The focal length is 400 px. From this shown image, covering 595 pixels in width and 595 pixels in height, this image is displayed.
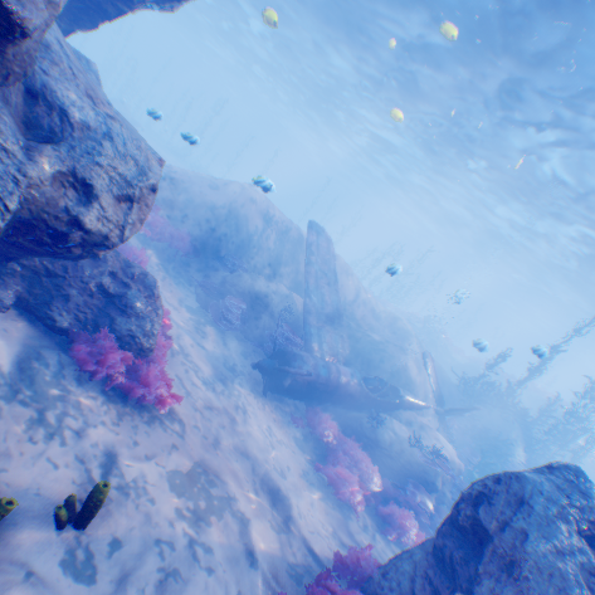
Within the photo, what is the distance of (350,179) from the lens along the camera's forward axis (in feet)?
236

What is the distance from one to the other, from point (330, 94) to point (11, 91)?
3402 cm

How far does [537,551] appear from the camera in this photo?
16.3 feet

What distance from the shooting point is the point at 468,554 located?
5.73m

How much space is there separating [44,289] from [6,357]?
4.52ft

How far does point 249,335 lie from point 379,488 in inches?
245

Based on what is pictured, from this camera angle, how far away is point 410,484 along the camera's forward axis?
1154 cm

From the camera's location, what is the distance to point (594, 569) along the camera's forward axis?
5112 millimetres

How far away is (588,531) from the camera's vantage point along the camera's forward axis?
548 cm

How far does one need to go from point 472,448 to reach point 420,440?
8.11 m

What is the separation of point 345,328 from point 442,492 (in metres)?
6.47

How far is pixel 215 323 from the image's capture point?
43.1ft

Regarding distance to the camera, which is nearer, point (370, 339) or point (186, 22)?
point (370, 339)

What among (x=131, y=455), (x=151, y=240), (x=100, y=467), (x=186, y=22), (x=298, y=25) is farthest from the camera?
(x=186, y=22)

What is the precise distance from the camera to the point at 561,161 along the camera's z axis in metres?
19.4

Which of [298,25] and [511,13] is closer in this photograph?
[511,13]

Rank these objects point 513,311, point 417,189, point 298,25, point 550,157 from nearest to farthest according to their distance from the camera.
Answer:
point 550,157 < point 298,25 < point 417,189 < point 513,311

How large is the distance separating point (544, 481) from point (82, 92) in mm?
8927

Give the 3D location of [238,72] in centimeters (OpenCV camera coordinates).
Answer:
(-805, -2981, 5443)

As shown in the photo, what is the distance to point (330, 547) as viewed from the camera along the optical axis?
741 centimetres

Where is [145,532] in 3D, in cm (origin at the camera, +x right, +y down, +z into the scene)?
(-187, 288, 470)

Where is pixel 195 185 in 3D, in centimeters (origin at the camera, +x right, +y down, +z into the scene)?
(-432, -465, 1684)

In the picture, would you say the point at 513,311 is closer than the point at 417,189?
No
